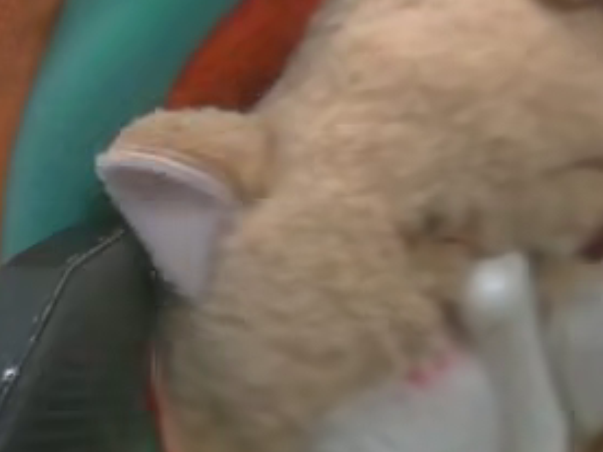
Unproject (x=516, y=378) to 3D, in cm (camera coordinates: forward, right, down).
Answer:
(8.2, 2.0, 1.4)

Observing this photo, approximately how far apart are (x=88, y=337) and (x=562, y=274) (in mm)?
44

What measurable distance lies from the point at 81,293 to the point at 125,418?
0.051ft

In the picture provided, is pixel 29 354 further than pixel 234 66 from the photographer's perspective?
No

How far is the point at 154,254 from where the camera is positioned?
8.7 centimetres

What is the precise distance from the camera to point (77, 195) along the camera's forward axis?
0.094 meters

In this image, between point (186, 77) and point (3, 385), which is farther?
point (186, 77)

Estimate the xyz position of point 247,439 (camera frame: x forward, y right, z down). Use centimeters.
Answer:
(8.4, -0.5, 2.0)

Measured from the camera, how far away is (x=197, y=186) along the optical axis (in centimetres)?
8.3

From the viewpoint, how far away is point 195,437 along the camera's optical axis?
0.088 meters

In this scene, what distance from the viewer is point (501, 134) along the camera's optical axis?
0.079 meters

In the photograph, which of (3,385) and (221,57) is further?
(221,57)

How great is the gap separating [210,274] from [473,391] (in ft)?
0.090

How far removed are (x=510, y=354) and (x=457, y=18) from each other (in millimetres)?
32

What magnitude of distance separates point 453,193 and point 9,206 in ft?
0.168

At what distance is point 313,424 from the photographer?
8.1cm

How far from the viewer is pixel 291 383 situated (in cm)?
8.0

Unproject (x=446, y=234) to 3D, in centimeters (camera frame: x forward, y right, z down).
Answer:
(8.0, 1.4, 0.1)

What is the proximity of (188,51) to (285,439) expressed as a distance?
4.1 centimetres

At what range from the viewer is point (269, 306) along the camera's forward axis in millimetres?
81

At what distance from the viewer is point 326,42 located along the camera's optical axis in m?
0.088
